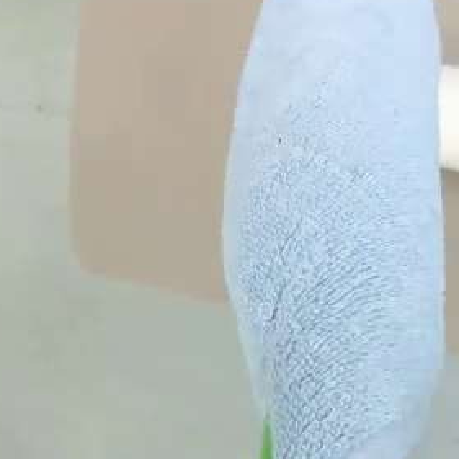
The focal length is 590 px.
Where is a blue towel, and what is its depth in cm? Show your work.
Position in the image: (334, 232)
Edges: (228, 281), (444, 277)
Size in pixels = √((444 − 228)² + (281 − 277)²) = 216 px
Actual size ≈ 4.9 cm
Distance from the camera = focal length × actual size / size in pixels = 590 × 4.9 / 216 = 13.4 cm
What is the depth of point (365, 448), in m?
0.11
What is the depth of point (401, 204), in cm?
12.7
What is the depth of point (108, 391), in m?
1.73
